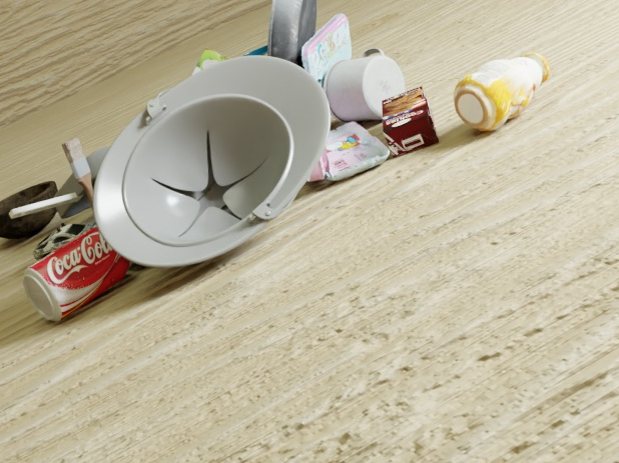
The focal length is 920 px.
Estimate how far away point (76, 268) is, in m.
0.927
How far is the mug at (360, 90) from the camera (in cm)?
117.5
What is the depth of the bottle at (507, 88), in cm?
95.4
